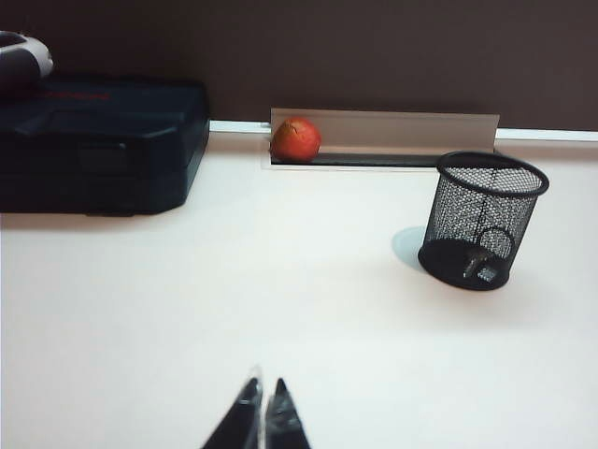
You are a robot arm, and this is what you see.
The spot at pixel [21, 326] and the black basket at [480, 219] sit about 36.2 centimeters from each other.
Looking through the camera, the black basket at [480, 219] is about 34.9 centimeters away.
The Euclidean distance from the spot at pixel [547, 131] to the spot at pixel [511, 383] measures 63.1 centimeters.
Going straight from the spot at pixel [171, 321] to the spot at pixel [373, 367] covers 15.5 centimeters.
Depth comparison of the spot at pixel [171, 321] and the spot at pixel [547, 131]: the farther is the spot at pixel [547, 131].
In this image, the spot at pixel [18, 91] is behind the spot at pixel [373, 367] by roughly 20.8 centimeters.
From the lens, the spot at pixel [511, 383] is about 28.9 centimeters away.
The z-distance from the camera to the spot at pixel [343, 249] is 42.6 centimeters.
